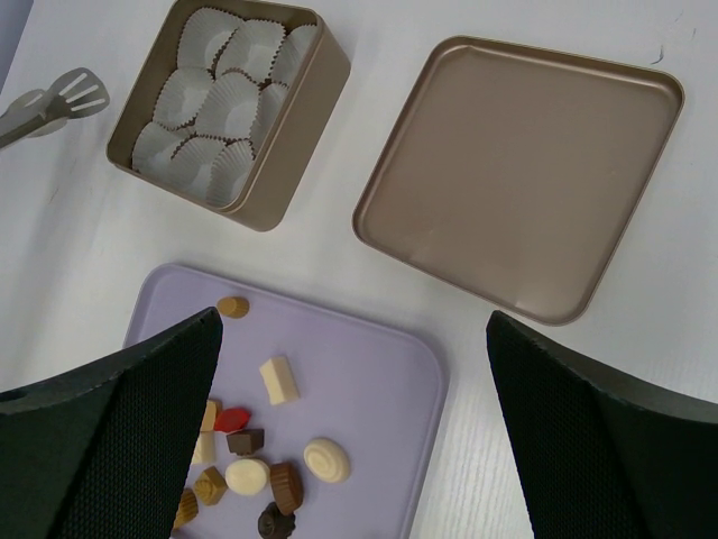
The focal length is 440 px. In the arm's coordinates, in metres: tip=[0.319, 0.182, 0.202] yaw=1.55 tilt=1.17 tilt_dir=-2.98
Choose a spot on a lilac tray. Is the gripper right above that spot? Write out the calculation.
Lilac tray: pixel (370, 381)
Where the gripper would land: (458, 355)
Error right in the image ≈ -0.067 m
Error up in the image ≈ -0.018 m
Image right, in the arm's axes = (cos(yaw), sin(yaw)) = (cos(1.55), sin(1.55)) = (0.021, 1.000)
Image up, in the arm's axes = (-sin(yaw), cos(yaw)) = (-1.000, 0.021)
Move = error right * image right + error up * image up = -0.067 * (0.021, 1.000) + (-0.018) * (-1.000, 0.021) = (0.017, -0.067) m
Target = tip + move = (0.319, 0.182) + (0.017, -0.067) = (0.336, 0.115) m
Length of the move = sqrt(0.017^2 + (-0.067)^2) = 0.069 m
Lined up (within 0.02 m)? 0.069 >= 0.02, so no
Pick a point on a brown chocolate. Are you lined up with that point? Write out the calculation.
Brown chocolate: pixel (285, 480)
Where the gripper would land: (458, 355)
Error right in the image ≈ -0.127 m
Error up in the image ≈ -0.090 m
Image right, in the arm's axes = (cos(yaw), sin(yaw)) = (cos(1.55), sin(1.55)) = (0.021, 1.000)
Image up, in the arm's axes = (-sin(yaw), cos(yaw)) = (-1.000, 0.021)
Move = error right * image right + error up * image up = -0.127 * (0.021, 1.000) + (-0.090) * (-1.000, 0.021) = (0.087, -0.129) m
Target = tip + move = (0.319, 0.182) + (0.087, -0.129) = (0.406, 0.053) m
Length of the move = sqrt(0.087^2 + (-0.129)^2) = 0.156 m
Lined up (within 0.02 m)? 0.156 >= 0.02, so no
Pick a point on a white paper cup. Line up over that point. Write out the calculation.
White paper cup: pixel (228, 112)
Where the gripper would land: (458, 355)
Error right in the image ≈ -0.208 m
Error up in the image ≈ 0.236 m
Image right, in the arm's axes = (cos(yaw), sin(yaw)) = (cos(1.55), sin(1.55)) = (0.021, 1.000)
Image up, in the arm's axes = (-sin(yaw), cos(yaw)) = (-1.000, 0.021)
Move = error right * image right + error up * image up = -0.208 * (0.021, 1.000) + 0.236 * (-1.000, 0.021) = (-0.240, -0.203) m
Target = tip + move = (0.319, 0.182) + (-0.240, -0.203) = (0.079, -0.021) m
Length of the move = sqrt((-0.240)^2 + (-0.203)^2) = 0.314 m
Lined up already (within 0.02 m)? 0.314 >= 0.02, so no
